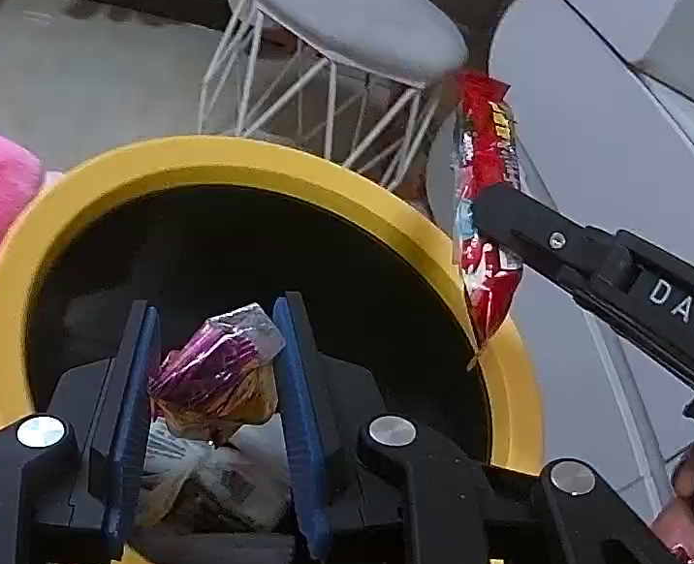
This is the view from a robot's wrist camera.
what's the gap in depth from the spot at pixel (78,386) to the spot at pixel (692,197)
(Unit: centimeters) 37.8 cm.
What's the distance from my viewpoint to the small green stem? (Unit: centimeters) Not in frame.
